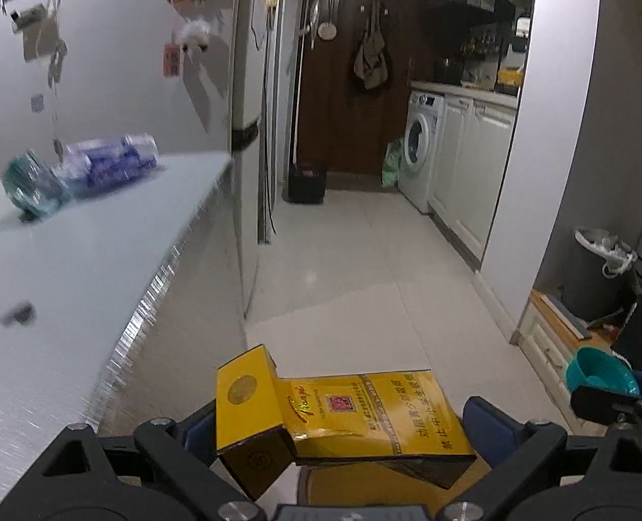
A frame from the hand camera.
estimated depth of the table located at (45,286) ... 9 inches
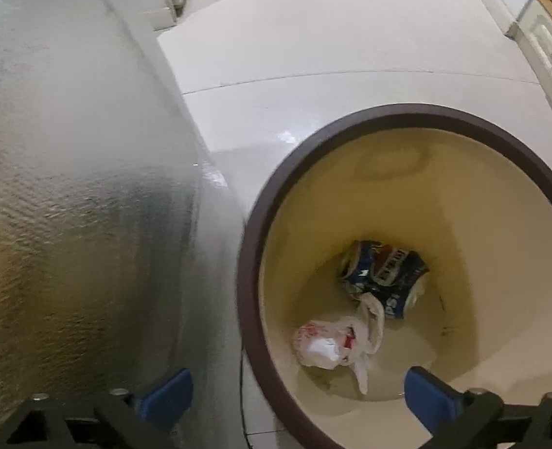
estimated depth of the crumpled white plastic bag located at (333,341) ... 12 inches
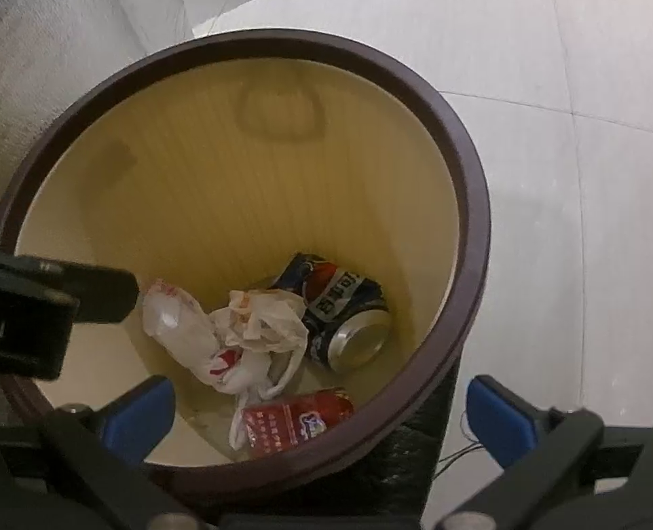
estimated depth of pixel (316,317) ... 17 inches
